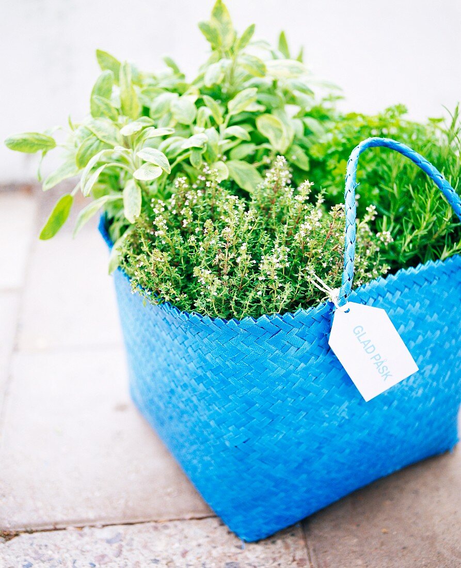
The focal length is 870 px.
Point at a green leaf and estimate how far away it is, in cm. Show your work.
Position in the image: (128, 92)
Endpoints: (123, 62), (132, 118)
Size in pixels = √((132 − 123)² + (118 − 62)²) = 57 px
True size ≈ 5.7 cm
Distance from the camera = focal length × true size / size in pixels = 870 × 5.7 / 57 = 87.0 cm
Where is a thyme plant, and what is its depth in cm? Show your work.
Position in the image: (244, 247)
Endpoints: (122, 251), (387, 242)
Size in pixels = √((387 − 122)² + (251 − 242)²) = 265 px
True size ≈ 25.0 cm
Distance from the camera = focal length × true size / size in pixels = 870 × 25.0 / 265 = 82.1 cm
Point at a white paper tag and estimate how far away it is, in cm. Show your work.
Position in the image: (370, 348)
Endpoints: (343, 306), (393, 385)
Size in pixels = √((393 − 343)² + (385 − 306)²) = 93 px
True size ≈ 8.4 cm
Distance from the camera = focal length × true size / size in pixels = 870 × 8.4 / 93 = 78.6 cm
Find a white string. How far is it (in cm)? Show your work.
Position in the image: (326, 289)
Endpoints: (311, 274), (339, 305)
Size in pixels = √((339 − 311)² + (305 − 274)²) = 42 px
True size ≈ 3.7 cm
Distance from the camera = focal length × true size / size in pixels = 870 × 3.7 / 42 = 76.6 cm
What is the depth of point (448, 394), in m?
0.92
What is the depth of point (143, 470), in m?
1.01
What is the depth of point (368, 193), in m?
0.90
